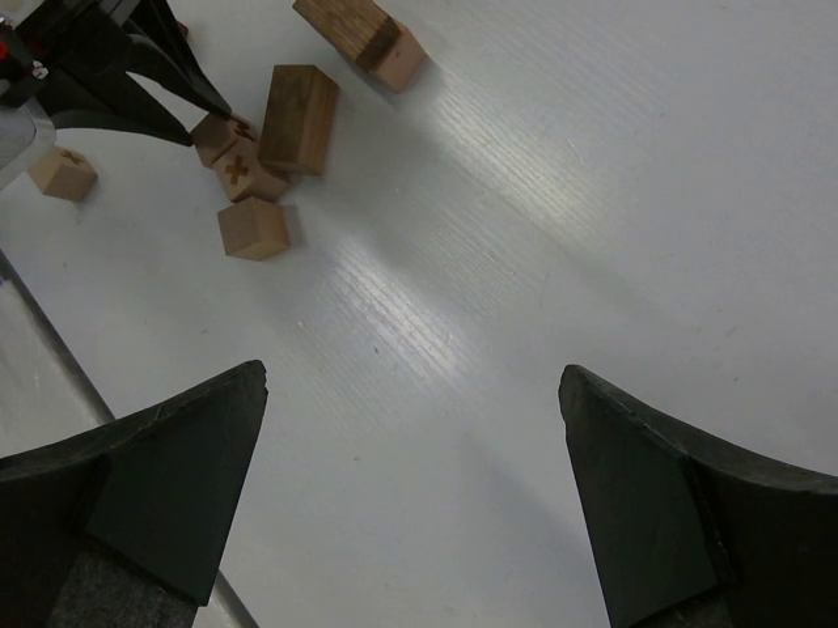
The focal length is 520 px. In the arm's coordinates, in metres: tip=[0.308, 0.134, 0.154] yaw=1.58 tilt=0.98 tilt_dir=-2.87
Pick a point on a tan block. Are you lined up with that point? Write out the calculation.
Tan block: at (254, 232)
Spot straight below the gripper: (518, 359)
Gap right in the picture ≈ -0.155 m
Gap up in the picture ≈ 0.076 m
Picture right, in the arm's axes = (cos(yaw), sin(yaw)) = (cos(1.58), sin(1.58)) = (-0.009, 1.000)
Picture up, in the arm's axes = (-sin(yaw), cos(yaw)) = (-1.000, -0.009)
Move = gap right × picture right + gap up × picture up = -0.155 × (-0.009, 1.000) + 0.076 × (-1.000, -0.009) = (-0.075, -0.156) m
Goal = tip + move = (0.308, 0.134) + (-0.075, -0.156) = (0.233, -0.022) m
Length of the move = √((-0.075)² + (-0.156)²) = 0.173 m
Lined up (within 0.02 m)? 0.173 ≥ 0.02, so no
